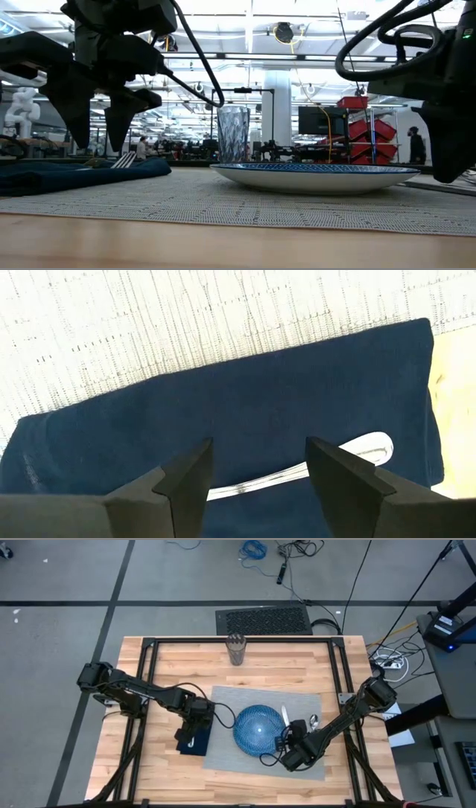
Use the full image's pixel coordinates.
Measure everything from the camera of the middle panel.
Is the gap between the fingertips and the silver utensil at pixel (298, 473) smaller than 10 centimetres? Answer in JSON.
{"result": true}
